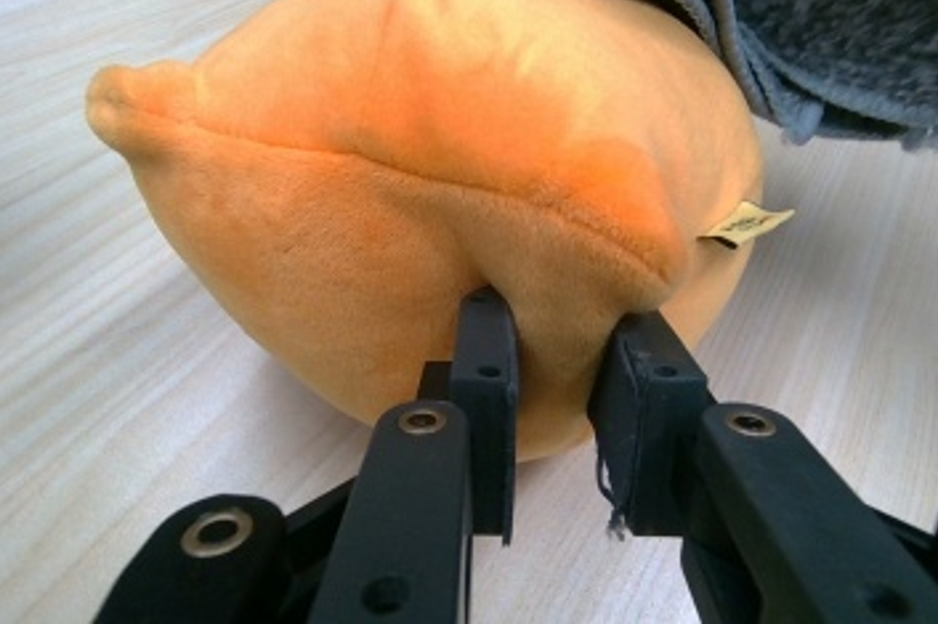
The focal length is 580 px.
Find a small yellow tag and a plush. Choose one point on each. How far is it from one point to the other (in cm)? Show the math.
Small yellow tag: at (750, 221), depth ≈ 11.1 cm
Plush: at (418, 144), depth ≈ 9.3 cm
Gap across the image ≈ 6.2 cm
Depth gap = 11.1 - 9.3 = 1.8 cm
Straight-line distance = √(gap across the image² + depth gap²) = √(6.2² + 1.8²) = 6.5 cm
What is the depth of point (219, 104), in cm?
9.4
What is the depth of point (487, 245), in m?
0.090
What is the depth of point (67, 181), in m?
0.198
